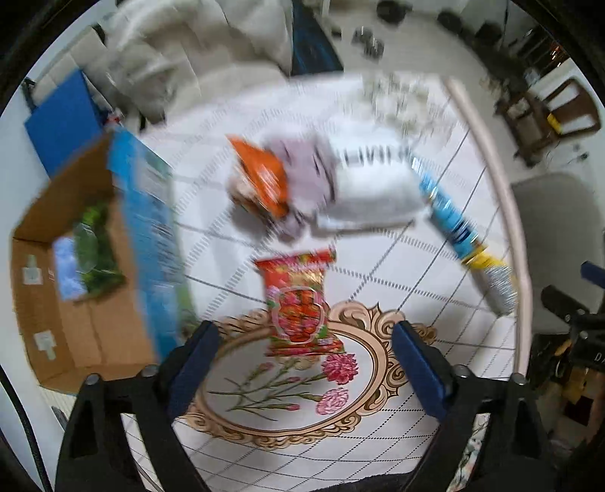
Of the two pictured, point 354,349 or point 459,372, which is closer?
point 459,372

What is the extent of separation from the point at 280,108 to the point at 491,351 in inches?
18.61

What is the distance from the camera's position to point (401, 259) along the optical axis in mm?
253

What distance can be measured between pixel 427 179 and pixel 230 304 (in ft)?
0.872

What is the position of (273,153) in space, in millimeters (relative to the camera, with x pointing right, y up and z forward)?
(-30, 100, 208)

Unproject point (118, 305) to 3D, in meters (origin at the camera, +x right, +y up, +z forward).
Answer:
(-0.245, -0.066, 0.229)

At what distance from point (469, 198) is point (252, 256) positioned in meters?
0.301

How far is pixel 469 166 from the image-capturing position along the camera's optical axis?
261mm

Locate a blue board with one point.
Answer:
(64, 121)

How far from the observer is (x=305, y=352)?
246mm

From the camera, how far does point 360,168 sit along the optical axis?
19.7 cm

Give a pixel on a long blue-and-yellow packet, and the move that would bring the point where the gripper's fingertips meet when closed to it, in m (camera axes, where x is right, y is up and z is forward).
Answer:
(453, 223), offset (0.178, 0.073, 0.103)

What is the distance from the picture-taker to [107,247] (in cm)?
22.6

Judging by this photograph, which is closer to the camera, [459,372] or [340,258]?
[459,372]

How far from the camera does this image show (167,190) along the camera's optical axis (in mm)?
233

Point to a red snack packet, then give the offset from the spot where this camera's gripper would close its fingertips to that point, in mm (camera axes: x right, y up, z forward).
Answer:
[298, 302], offset (-6, -15, 114)

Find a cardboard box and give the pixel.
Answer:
[76, 302]

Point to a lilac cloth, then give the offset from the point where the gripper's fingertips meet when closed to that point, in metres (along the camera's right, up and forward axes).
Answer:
[306, 177], offset (0.002, 0.108, 0.077)

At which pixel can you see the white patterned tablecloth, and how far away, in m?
(378,265), 0.252 m

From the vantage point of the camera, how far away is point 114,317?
22.8cm

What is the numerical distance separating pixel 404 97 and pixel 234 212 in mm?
292

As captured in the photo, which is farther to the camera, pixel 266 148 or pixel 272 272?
pixel 272 272

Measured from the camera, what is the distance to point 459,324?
0.839 ft
